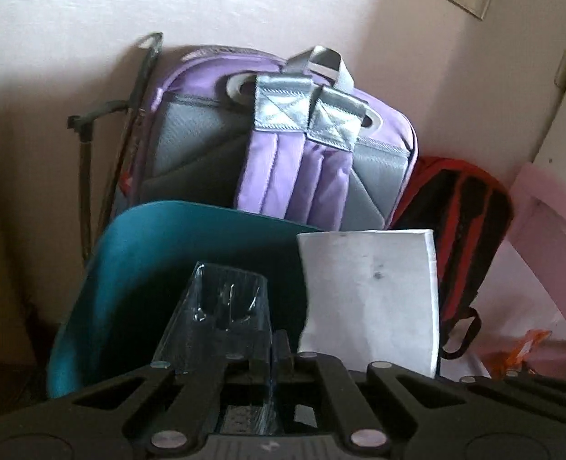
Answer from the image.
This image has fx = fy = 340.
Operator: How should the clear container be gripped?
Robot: Grip it gently by its sides so the thin plastic isn't crushed.
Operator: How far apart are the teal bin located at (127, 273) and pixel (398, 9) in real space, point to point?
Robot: Approx. 20.0 inches.
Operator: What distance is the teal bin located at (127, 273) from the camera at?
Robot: Approx. 10.7 inches.
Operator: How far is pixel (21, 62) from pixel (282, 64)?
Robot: Approx. 18.2 inches.
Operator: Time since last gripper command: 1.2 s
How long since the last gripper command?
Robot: 1.2 s
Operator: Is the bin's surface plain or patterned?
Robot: Plain
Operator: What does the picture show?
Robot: A dark gripper is in front of a teal bin holding a clear plastic container and a white sheet-like item, with a purple and grey backpack and a red and black bag behind it.
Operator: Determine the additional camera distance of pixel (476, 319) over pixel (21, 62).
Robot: Approx. 8.0 inches.
